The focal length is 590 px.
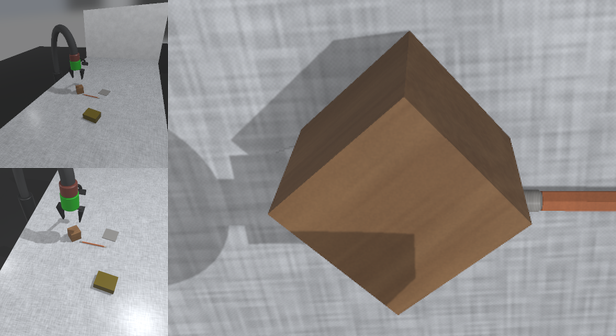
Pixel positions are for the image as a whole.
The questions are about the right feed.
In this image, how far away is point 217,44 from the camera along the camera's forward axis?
19.1 centimetres

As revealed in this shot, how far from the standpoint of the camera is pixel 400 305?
176mm

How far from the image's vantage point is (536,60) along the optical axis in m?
0.188

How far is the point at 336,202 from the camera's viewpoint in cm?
15.8

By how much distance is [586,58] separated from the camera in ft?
0.612

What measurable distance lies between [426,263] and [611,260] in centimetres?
9.8

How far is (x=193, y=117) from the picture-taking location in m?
0.205

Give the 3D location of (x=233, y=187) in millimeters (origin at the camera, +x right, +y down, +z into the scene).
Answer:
(-57, 7, 219)

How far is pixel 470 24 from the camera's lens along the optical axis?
0.183 metres

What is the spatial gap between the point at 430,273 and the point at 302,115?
71 millimetres

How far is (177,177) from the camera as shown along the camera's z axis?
218 millimetres

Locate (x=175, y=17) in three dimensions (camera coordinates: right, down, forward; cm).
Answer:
(-6.6, -4.6, 18.8)

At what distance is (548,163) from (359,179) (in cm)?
8.3
